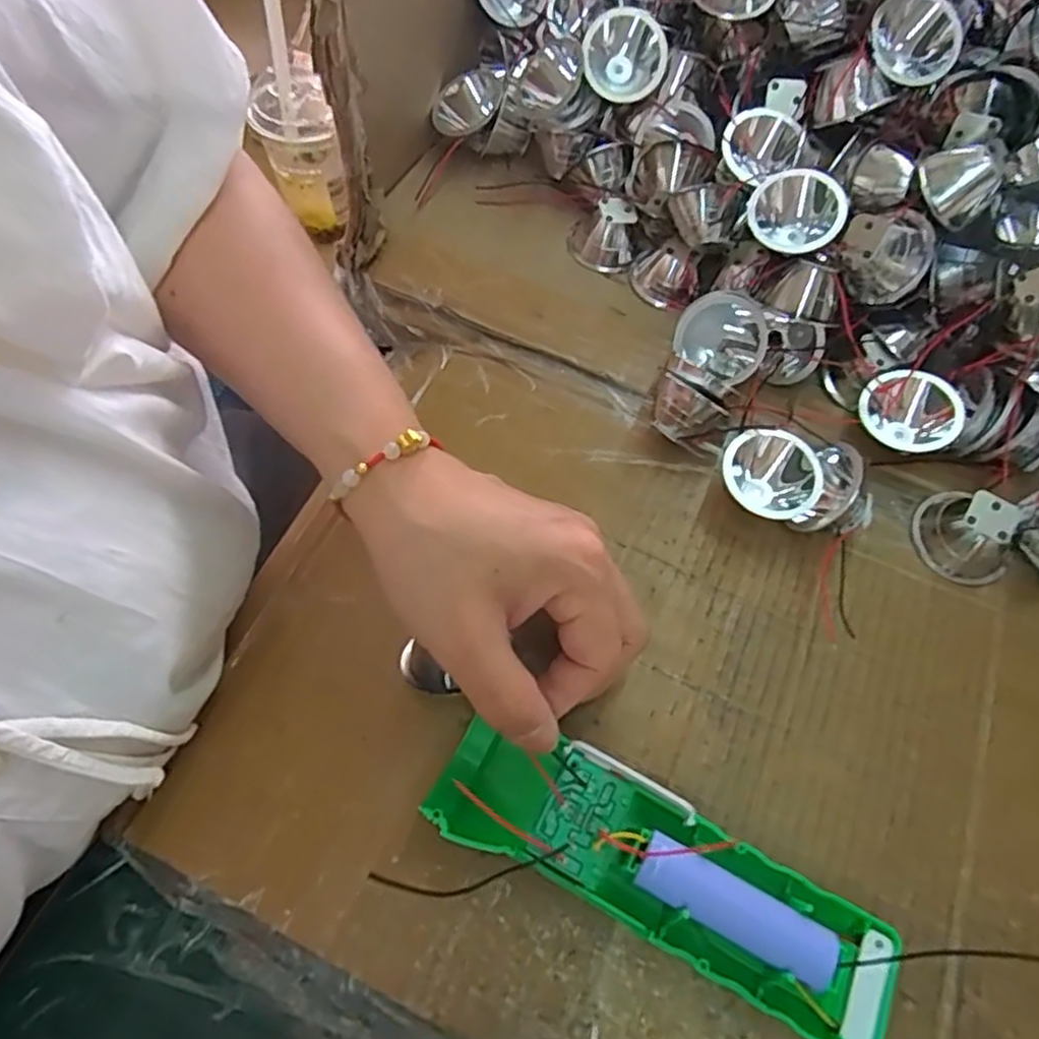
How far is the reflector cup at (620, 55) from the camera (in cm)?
38.3
